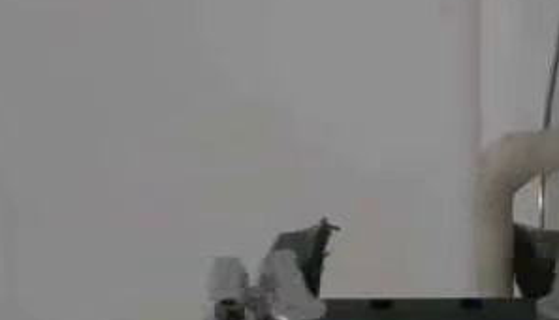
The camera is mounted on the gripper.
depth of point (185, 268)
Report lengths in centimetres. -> 57.1
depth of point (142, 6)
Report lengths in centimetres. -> 53.5
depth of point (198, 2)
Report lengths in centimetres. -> 53.2
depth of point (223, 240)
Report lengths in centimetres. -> 56.6
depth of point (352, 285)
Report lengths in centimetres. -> 56.9
